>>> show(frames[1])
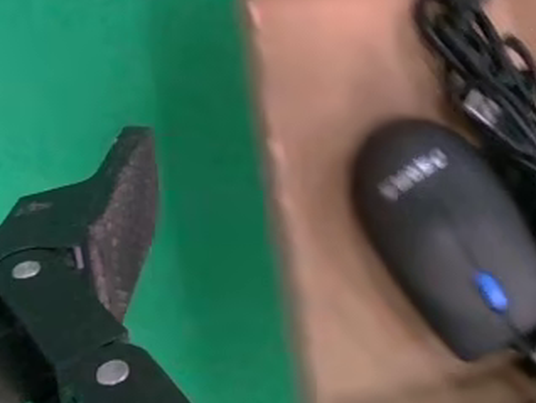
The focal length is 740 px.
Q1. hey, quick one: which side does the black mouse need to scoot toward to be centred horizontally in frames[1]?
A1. left

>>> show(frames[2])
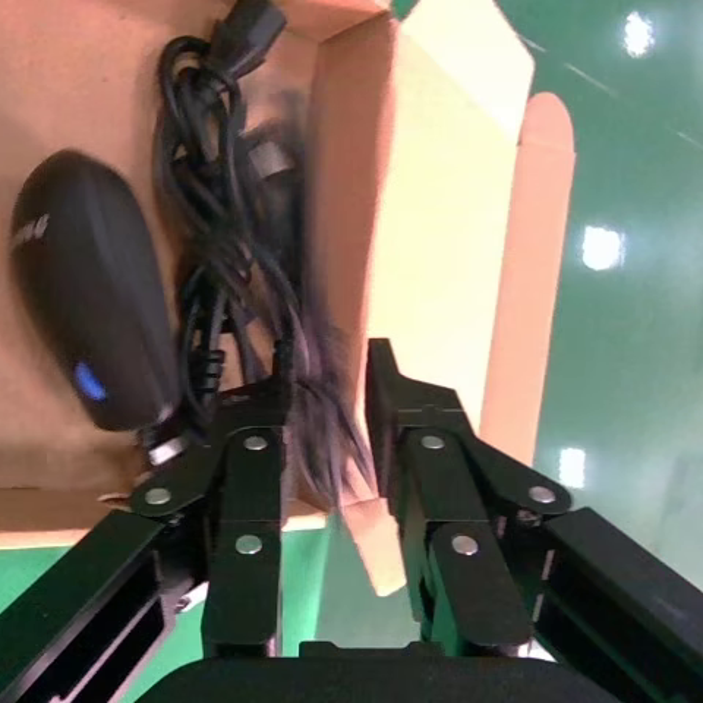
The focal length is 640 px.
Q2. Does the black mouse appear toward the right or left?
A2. left

